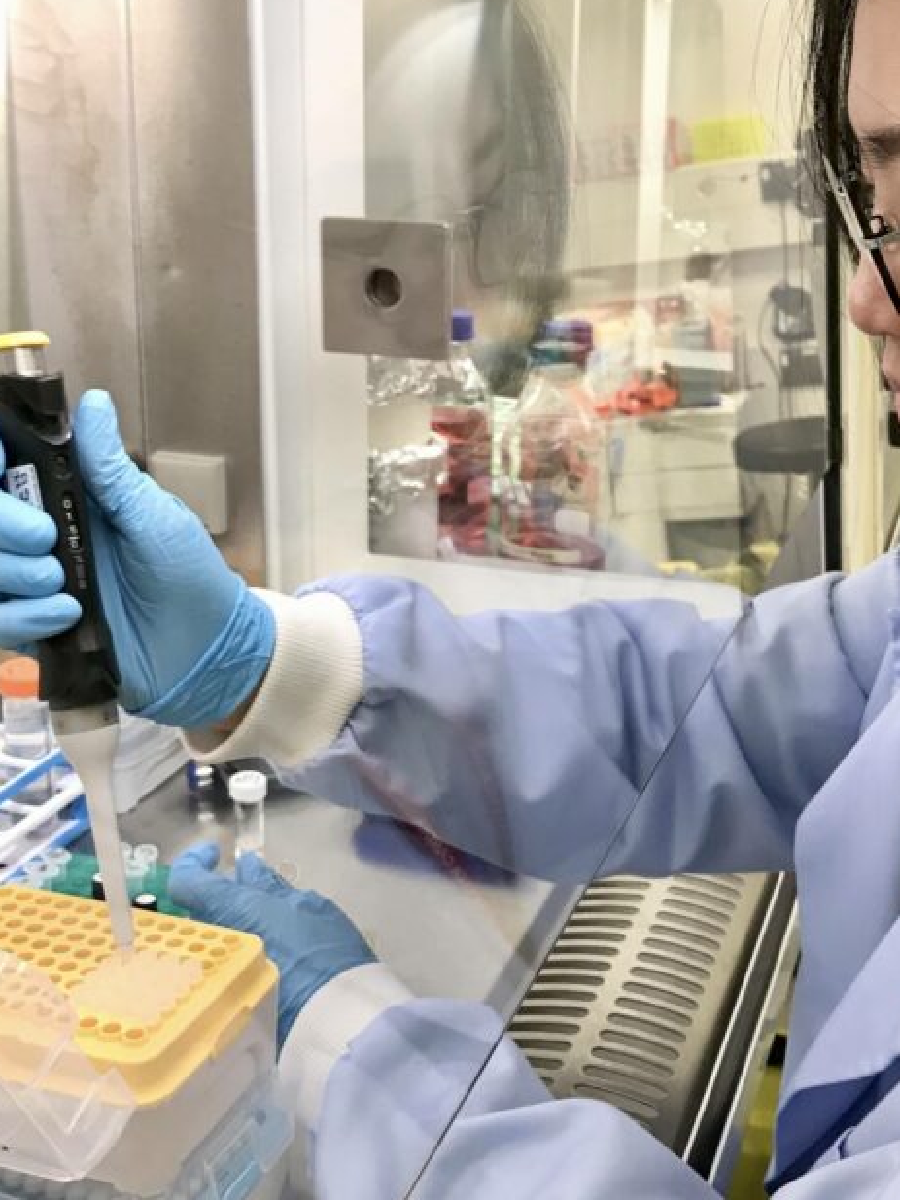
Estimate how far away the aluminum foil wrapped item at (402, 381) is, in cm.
142.9
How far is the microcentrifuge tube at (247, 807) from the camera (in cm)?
120.8
